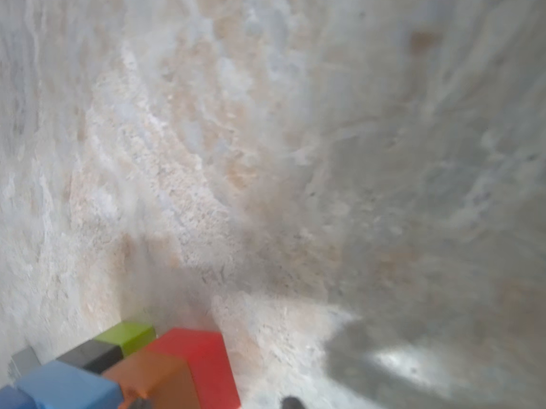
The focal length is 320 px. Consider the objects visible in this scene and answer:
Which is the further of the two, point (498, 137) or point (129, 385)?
point (129, 385)

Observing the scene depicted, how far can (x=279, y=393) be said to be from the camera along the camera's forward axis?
0.117 m

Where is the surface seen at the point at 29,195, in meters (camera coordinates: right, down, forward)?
(-0.181, -0.007, 0.211)

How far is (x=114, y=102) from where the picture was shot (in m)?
0.135

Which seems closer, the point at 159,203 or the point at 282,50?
the point at 282,50

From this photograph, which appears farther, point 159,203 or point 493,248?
point 159,203

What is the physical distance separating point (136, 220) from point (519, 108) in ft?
0.441

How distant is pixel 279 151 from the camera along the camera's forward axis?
0.322 feet

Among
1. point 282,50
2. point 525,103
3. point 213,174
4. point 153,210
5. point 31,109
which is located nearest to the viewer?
point 525,103

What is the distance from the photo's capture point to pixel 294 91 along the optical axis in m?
0.092

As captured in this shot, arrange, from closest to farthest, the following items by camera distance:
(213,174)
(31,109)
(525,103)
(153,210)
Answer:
(525,103), (213,174), (153,210), (31,109)

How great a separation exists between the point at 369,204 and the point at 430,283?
2.2cm

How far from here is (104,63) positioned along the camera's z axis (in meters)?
0.133

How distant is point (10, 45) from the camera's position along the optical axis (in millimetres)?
178

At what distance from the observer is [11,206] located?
234 mm

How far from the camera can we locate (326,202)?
94 mm

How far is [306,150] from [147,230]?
0.085 m

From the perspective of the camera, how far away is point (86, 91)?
14.5 cm

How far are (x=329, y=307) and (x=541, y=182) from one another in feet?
0.178

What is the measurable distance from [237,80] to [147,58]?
44 millimetres

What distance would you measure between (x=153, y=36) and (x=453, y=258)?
0.374 feet

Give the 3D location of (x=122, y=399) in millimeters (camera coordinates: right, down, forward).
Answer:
(-52, 62, 99)

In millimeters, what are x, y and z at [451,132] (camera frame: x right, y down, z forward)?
(36, -14, 77)
